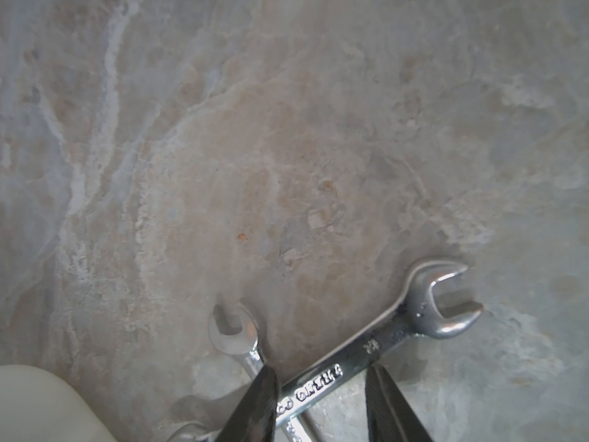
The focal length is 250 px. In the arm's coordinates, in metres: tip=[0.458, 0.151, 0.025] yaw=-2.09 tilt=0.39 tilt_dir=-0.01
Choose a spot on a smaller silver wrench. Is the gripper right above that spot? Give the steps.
Smaller silver wrench: at (247, 346)
Spot straight below the gripper: (325, 370)
Offset right in the image ≈ -0.035 m
Offset up in the image ≈ 0.002 m
Image right, in the arm's axes = (cos(yaw), sin(yaw)) = (cos(-2.09), sin(-2.09)) = (-0.496, -0.868)
Image up, in the arm's axes = (-sin(yaw), cos(yaw)) = (0.868, -0.496)
Move = offset right × image right + offset up × image up = -0.035 × (-0.496, -0.868) + 0.002 × (0.868, -0.496) = (0.019, 0.029) m
New position = tip + move = (0.458, 0.151) + (0.019, 0.029) = (0.477, 0.180) m
Distance to move = √(0.019² + 0.029²) = 0.035 m
Lined up (within 0.02 m)? 0.035 ≥ 0.02, so no
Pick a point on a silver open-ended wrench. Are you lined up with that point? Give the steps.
Silver open-ended wrench: at (377, 346)
Spot straight below the gripper: (325, 370)
Offset right in the image ≈ 0.020 m
Offset up in the image ≈ 0.010 m
Image right, in the arm's axes = (cos(yaw), sin(yaw)) = (cos(-2.09), sin(-2.09)) = (-0.496, -0.868)
Image up, in the arm's axes = (-sin(yaw), cos(yaw)) = (0.868, -0.496)
Move = offset right × image right + offset up × image up = 0.020 × (-0.496, -0.868) + 0.010 × (0.868, -0.496) = (-0.001, -0.022) m
New position = tip + move = (0.458, 0.151) + (-0.001, -0.022) = (0.457, 0.129) m
Distance to move = √((-0.001)² + (-0.022)²) = 0.022 m
Lined up (within 0.02 m)? 0.022 ≥ 0.02, so no
